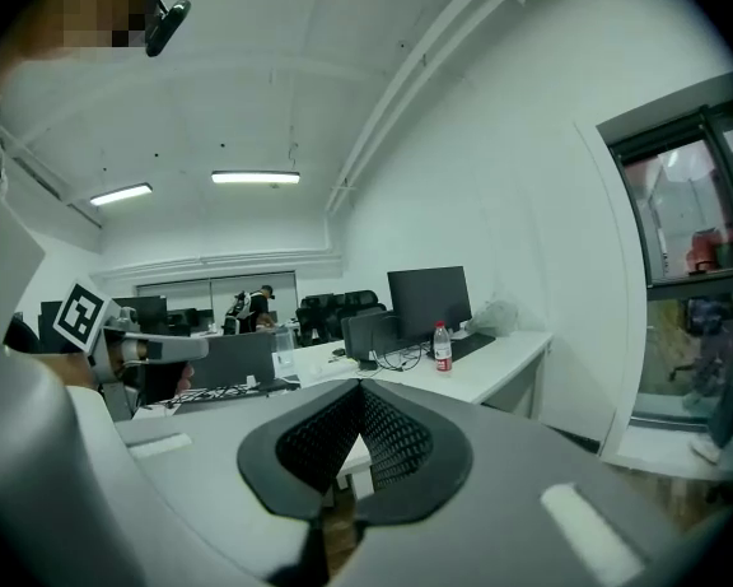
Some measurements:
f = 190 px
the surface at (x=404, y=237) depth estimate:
84.4 inches
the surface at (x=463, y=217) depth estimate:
54.6 inches
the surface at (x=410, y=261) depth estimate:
82.4 inches
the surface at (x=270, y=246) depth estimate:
133.2 inches
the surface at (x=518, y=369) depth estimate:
25.1 inches
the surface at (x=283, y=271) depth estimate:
147.2 inches
